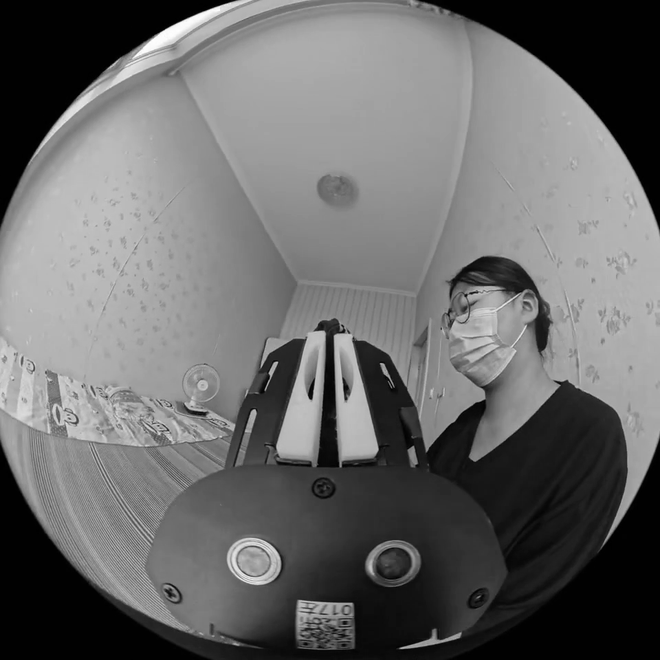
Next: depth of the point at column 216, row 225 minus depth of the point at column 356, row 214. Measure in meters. -0.30 m
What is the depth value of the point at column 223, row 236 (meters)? 1.75 m
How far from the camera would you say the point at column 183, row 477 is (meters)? 0.58 m
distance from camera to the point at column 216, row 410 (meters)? 2.04 m
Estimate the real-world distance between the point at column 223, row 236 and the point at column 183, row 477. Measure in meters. 2.13 m
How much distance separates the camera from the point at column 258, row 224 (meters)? 2.19 m
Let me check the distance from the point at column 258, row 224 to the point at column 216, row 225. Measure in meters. 0.70 m
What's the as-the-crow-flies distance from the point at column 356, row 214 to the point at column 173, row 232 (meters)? 1.85 m
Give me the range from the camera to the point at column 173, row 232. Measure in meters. 1.19 m
